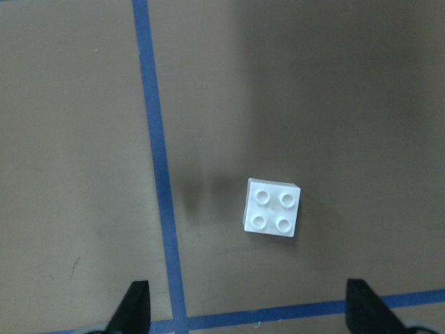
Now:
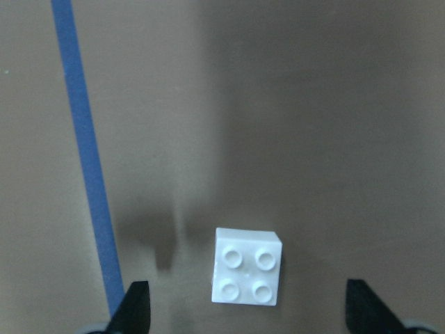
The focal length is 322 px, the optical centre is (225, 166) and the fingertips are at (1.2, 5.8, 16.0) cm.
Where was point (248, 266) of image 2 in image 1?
[273, 205]
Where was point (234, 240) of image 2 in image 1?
[264, 184]
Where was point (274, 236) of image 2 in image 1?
[294, 185]
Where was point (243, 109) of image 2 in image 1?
[273, 86]
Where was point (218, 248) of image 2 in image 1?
[251, 190]
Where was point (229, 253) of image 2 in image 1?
[259, 193]
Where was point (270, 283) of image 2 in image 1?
[290, 218]
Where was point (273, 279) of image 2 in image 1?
[292, 215]
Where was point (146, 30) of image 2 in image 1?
[202, 22]
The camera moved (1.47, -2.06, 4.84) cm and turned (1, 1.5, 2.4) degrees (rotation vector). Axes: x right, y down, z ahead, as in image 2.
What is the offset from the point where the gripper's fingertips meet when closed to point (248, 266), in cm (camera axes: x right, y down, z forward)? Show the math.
Same point in image 1: (273, 205)
Lens distortion: small
Corrected for the turn = (273, 205) rotated by (-1, -1.5, -2.4) degrees = (266, 209)
Disparity in y = 209 - 266 = -57 px
Pixels from centre = 209 - 166 = 43 px
Depth = (focal length × move down - pixels from centre × move ahead) / disparity = (322 × (-2.06) - 43 × 4.84) / (-57) = (-663.32 - 208.12) / (-57) = -871.44 / (-57) = 15.3 cm
Right of the camera = (x - centre x) × depth / focal length = (248 - 225) × 15.3 / 322 = 1.1 cm
Down from the camera = (y - centre y) × depth / focal length = (266 - 166) × 15.3 / 322 = 4.8 cm
Offset = (right, down, depth) - fingertips = (1.1, 4.8, 15.3) - (1.2, 5.8, 16.0) = (-0.1, -1.0, -0.7) cm
If I closed now, would that point be between the fingertips? maybe
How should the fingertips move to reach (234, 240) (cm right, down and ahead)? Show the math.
Same point in image 1: (264, 184)
Lens distortion: small
Corrected for the turn = (264, 184) rotated by (-1, -1.5, -2.4) degrees = (256, 188)
Disparity in y = 188 - 240 = -52 px
Pixels from centre = 188 - 166 = 22 px
Depth = (focal length × move down - pixels from centre × move ahead) / disparity = (322 × (-2.06) - 22 × 4.84) / (-52) = (-663.32 - 106.48) / (-52) = -769.8 / (-52) = 14.8 cm
Right of the camera = (x - centre x) × depth / focal length = (234 - 225) × 14.8 / 322 = 0.4 cm
Down from the camera = (y - centre y) × depth / focal length = (240 - 166) × 14.8 / 322 = 3.4 cm
Offset = (right, down, depth) - fingertips = (0.4, 3.4, 14.8) - (1.2, 5.8, 16.0) = (-0.8, -2.4, -1.2) cm
If I closed now, would that point be between the fingertips? no
